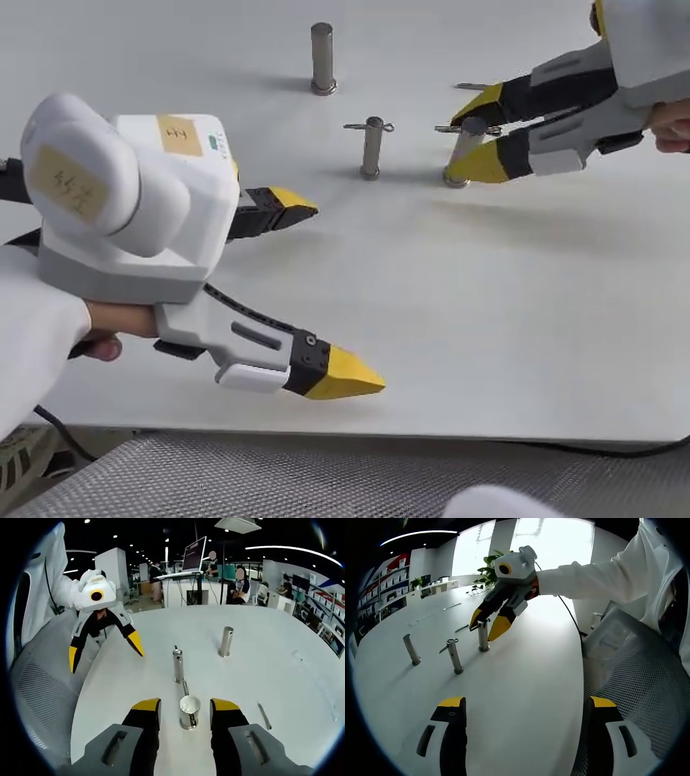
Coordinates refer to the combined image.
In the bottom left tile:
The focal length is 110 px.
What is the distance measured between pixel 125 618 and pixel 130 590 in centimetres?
513.0

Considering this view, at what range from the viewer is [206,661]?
0.23 meters

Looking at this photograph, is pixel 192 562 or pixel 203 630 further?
pixel 192 562

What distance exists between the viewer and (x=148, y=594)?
4602 millimetres

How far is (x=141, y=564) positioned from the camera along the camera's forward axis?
386.5 cm

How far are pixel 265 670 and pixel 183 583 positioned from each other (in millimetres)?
1982

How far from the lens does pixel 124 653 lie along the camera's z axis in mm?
265

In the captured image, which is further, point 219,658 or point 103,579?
point 219,658

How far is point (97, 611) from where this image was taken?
195 millimetres

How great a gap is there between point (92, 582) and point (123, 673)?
193mm

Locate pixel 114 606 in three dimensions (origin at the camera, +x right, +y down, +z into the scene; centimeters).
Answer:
(-13.9, -9.2, 20.3)

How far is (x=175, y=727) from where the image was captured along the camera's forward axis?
0.13m

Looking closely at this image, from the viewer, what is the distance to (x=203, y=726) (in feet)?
0.42

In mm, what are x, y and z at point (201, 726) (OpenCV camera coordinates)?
(30, 105, 128)

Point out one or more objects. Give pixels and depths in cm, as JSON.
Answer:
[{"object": "loose cotter pin", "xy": [264, 715], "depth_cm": 11.9}, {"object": "thin pin", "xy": [184, 689], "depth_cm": 18.1}]

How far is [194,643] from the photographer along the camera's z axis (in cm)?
28.4

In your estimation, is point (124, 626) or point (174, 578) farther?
point (174, 578)

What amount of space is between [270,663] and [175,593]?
6.533 ft
